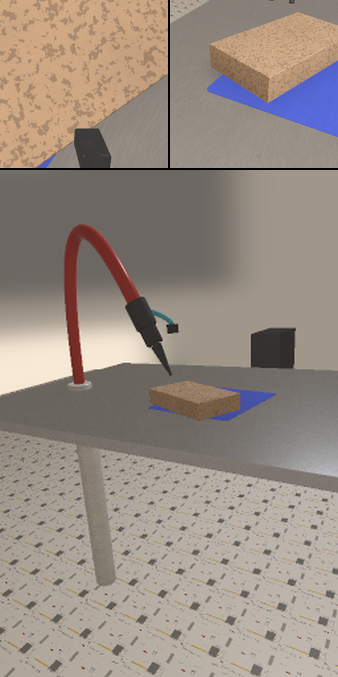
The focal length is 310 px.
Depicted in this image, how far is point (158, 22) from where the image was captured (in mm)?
191

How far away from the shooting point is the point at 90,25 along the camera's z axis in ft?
0.578

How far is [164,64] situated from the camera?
190 mm

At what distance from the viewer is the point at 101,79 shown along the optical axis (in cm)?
17.7

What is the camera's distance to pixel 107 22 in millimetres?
180

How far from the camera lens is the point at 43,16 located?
16.8cm

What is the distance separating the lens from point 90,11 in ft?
0.580
